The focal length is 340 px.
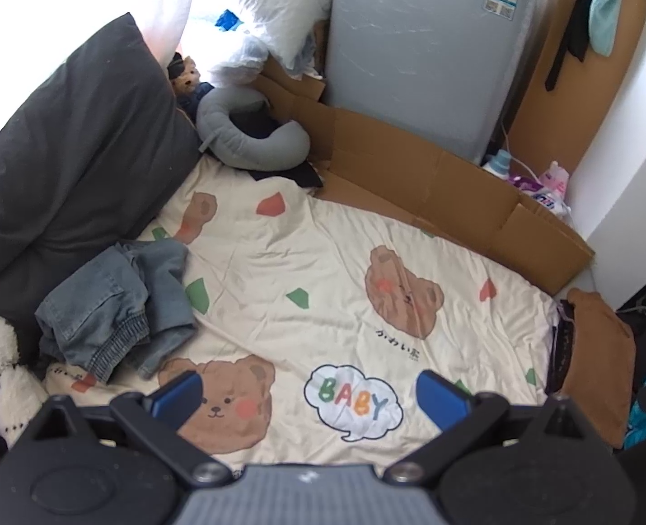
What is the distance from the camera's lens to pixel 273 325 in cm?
65.4

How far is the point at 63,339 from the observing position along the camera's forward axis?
0.459 metres

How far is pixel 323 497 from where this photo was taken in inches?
2.11

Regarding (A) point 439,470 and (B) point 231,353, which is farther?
(B) point 231,353

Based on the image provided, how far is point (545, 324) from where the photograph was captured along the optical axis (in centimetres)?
68.2

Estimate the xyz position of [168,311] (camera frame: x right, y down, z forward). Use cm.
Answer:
(-28.7, 8.6, 58.3)

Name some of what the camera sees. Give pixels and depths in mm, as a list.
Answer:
- cardboard [425, 180]: 832 mm
- dark pillow [63, 156]: 482 mm
- bedsheet [311, 265]: 745 mm
- jeans [118, 305]: 517 mm

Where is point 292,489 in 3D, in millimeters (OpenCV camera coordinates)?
(-6, 44, 56)

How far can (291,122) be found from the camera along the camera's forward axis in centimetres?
84.2

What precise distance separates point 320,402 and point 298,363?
8.5 cm

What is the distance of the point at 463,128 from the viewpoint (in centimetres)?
71.5

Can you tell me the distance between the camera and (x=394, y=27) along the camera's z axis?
24.22 inches

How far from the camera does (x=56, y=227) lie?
1.716ft

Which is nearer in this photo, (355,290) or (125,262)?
(125,262)

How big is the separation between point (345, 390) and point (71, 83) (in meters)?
0.803

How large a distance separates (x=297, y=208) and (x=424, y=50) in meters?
0.484

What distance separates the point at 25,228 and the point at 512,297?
3.485ft

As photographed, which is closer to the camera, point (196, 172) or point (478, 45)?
point (478, 45)
